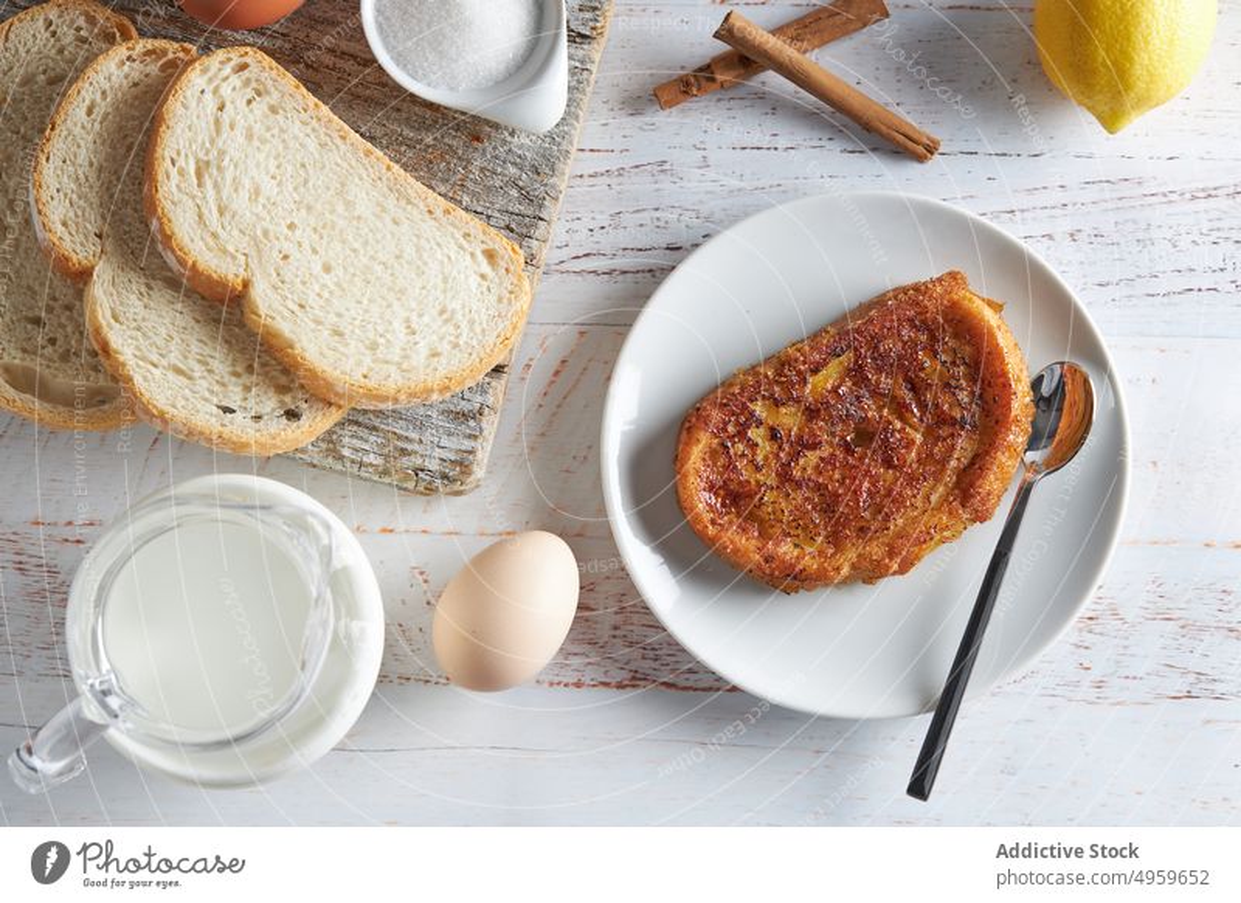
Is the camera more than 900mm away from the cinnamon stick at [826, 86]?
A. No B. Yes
A
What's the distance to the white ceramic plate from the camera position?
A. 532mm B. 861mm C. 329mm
A
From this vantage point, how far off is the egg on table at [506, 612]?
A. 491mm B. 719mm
A
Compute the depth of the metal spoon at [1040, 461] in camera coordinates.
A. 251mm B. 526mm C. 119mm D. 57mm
B
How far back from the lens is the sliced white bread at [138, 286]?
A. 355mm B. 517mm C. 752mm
B
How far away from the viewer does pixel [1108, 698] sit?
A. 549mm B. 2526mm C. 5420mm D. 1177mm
A
